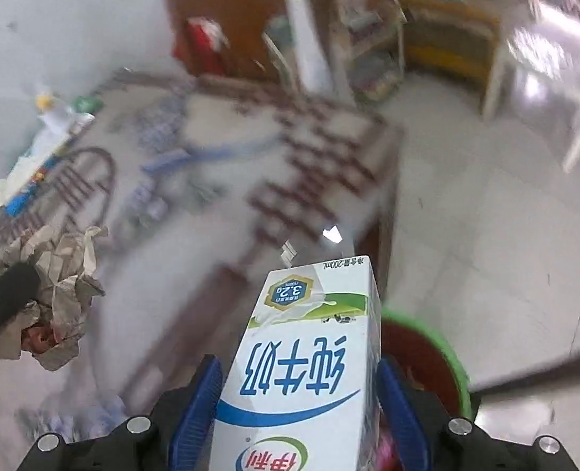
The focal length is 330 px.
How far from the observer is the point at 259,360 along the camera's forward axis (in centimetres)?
10.9

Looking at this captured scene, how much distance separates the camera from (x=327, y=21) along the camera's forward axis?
0.384 m

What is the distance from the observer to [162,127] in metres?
0.513

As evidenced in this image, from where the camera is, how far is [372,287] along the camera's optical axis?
0.128 m

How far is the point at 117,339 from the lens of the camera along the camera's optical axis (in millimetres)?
303

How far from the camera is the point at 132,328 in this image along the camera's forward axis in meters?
0.307

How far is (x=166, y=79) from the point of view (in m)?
0.641

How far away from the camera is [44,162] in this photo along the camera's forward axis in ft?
1.842

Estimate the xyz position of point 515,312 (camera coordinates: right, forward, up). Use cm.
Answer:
(76.9, 89.1, -23.4)

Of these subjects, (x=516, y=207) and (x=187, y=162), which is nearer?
(x=187, y=162)

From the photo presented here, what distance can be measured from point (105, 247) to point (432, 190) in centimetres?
118.5

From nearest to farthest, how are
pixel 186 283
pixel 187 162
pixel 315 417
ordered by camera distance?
pixel 315 417 < pixel 186 283 < pixel 187 162

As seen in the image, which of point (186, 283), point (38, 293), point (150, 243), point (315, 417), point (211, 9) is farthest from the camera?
point (211, 9)

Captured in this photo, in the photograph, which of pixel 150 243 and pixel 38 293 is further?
pixel 150 243

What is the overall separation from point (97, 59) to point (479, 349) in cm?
149.4

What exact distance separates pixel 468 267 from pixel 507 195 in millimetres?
424

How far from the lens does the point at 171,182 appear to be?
41.8cm

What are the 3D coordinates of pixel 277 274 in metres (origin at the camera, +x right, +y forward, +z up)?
(-0.006, 0.152, -0.018)

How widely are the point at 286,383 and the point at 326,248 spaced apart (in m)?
0.226

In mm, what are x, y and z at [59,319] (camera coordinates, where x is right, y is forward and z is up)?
(-112, 124, -36)

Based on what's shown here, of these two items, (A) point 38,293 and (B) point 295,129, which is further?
(B) point 295,129

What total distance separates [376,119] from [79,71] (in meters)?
0.885

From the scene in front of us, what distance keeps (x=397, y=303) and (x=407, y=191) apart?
0.479 meters
